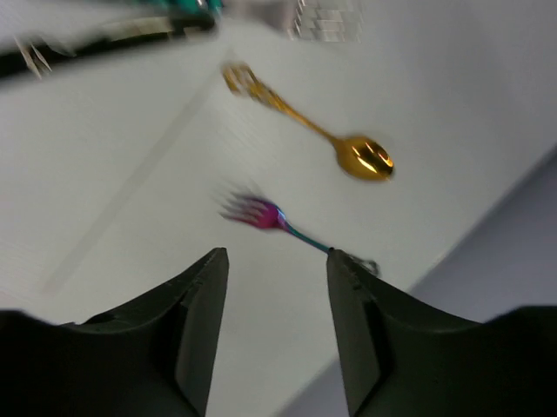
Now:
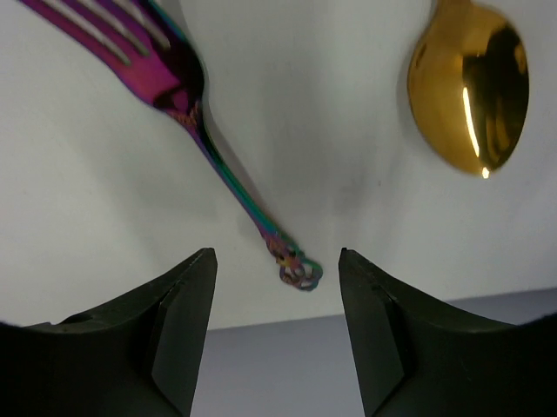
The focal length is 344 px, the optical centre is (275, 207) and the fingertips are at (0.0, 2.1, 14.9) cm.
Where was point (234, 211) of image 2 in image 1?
[316, 254]
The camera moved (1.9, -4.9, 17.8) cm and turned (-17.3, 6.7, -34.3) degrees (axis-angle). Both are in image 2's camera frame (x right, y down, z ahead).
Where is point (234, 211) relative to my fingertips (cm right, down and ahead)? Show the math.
Match in image 1: (316, 254)
Lens distortion: small
With the camera's turn undone = (316, 254) rotated by (17.3, -6.7, 34.3) degrees = (275, 159)
Disparity in y = 159 − 211 = -52 px
Pixels from centre = 159 − 207 = -48 px
Depth = (focal length × move down − pixels from centre × move ahead) / disparity = (344 × (-4.9) − (-48) × 17.8) / (-52) = (-1685.6 − (-854.4)) / (-52) = -831.2 / (-52) = 16.0 cm
Right of the camera = (x − centre x) × depth / focal length = (234 − 275) × 16.0 / 344 = -1.9 cm
Down from the camera = (y − centre y) × depth / focal length = (211 − 207) × 16.0 / 344 = 0.2 cm
Offset = (right, down, depth) − fingertips = (-1.9, 0.2, 16.0) − (0.0, 2.1, 14.9) = (-1.9, -1.9, 1.1) cm
If I closed now, would that point be between the fingertips? no
